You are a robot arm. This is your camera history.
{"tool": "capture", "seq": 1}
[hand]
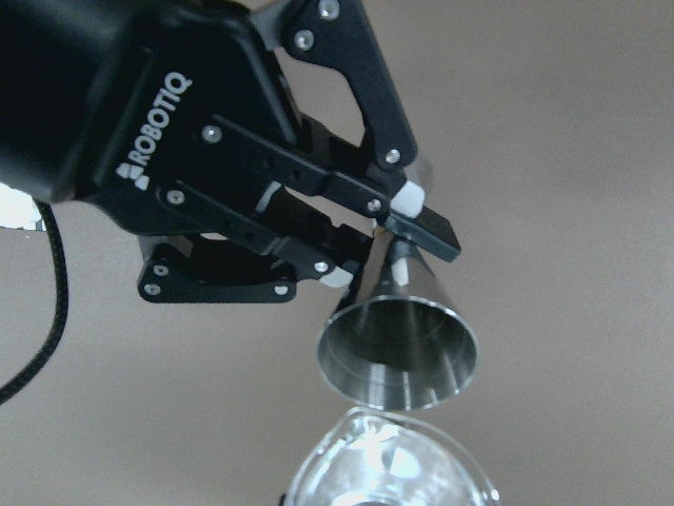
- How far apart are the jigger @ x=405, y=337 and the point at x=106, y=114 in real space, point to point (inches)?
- Approximately 4.5 in.
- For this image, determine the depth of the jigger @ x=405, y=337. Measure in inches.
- Approximately 6.6 in.
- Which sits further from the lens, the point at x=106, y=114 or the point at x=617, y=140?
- The point at x=617, y=140.
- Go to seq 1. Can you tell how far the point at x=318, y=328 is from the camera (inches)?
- Approximately 16.1 in.
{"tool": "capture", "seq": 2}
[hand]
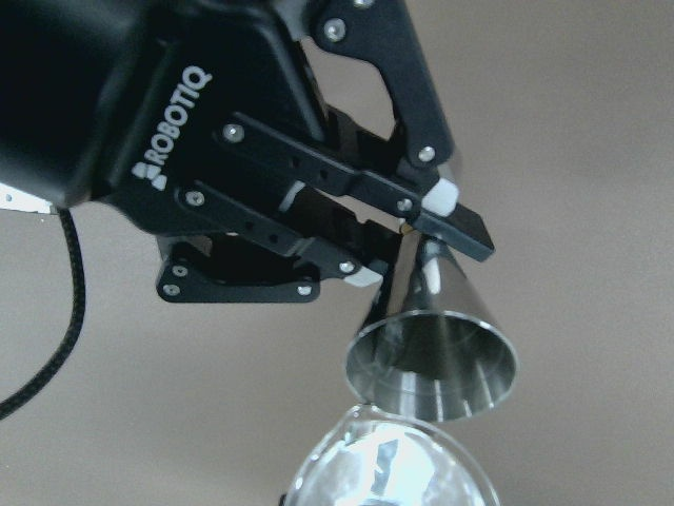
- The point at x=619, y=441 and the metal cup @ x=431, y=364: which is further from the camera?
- The point at x=619, y=441.
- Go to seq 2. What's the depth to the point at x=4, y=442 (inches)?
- Approximately 21.2 in.
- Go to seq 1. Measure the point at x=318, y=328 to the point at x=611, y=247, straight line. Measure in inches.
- Approximately 9.1 in.
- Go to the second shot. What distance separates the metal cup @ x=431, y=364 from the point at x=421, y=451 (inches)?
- Approximately 4.7 in.
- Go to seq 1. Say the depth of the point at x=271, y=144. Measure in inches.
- Approximately 5.7 in.
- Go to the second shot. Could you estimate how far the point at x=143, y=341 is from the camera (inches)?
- Approximately 17.9 in.
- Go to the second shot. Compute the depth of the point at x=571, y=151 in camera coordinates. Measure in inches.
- Approximately 12.9 in.
